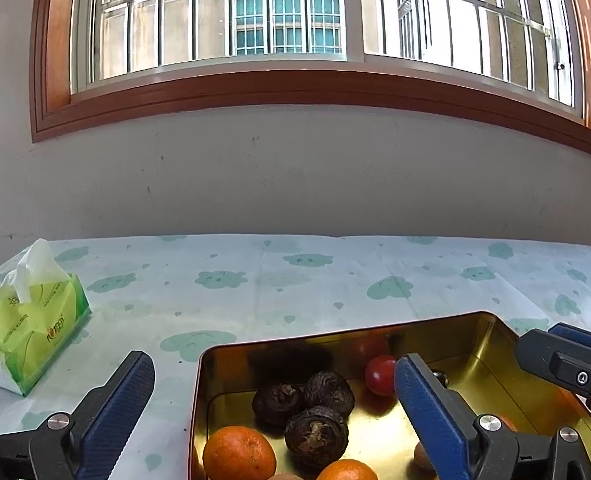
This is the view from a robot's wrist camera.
What's the camera's distance to the spot at <411, 78>? Round it. Answer: Depth: 53 centimetres.
camera to the spot at <256, 124> distance pls
Round it. Answer: Its depth is about 58 centimetres.
the depth at the spot at <350, 145>? Round it. Answer: It's about 59 centimetres away.
Give me the range from the camera to the spot at <424, 33>. Round it. Answer: It's about 69 centimetres away.
Less than 30 centimetres between the lens and the spot at <165, 224>? Answer: no
Please tell me the depth of the spot at <126, 428> as seen from the camera. Round it. Answer: Around 7 centimetres.
In the actual world, the spot at <126, 428> is how far from the spot at <256, 124>? Round it. Answer: It comes to 58 centimetres.
Where along the depth axis is the spot at <218, 182>, counting from the camera? Round it. Answer: The spot at <218, 182> sits about 62 centimetres away.
